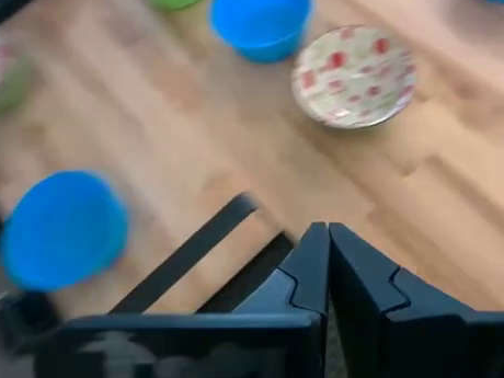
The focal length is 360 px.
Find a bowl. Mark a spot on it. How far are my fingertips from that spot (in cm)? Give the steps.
Where the fingertips would meet: pixel (335, 242), depth ~ 10.9 cm
Bowl: pixel (354, 66), depth ~ 39.9 cm
Forward = object depth - fingertip depth = 39.9 - 10.9 = 29.0 cm
Right of the fingertips ~ 4.9 cm
Down from the fingertips ~ -14.7 cm
Distance = sqrt(forward**2 + right**2 + down**2) = sqrt(29.0**2 + 4.9**2 + (-14.7)**2) = 32.9 cm
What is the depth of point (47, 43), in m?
0.497
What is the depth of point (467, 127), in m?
0.380
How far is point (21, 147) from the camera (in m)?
0.448
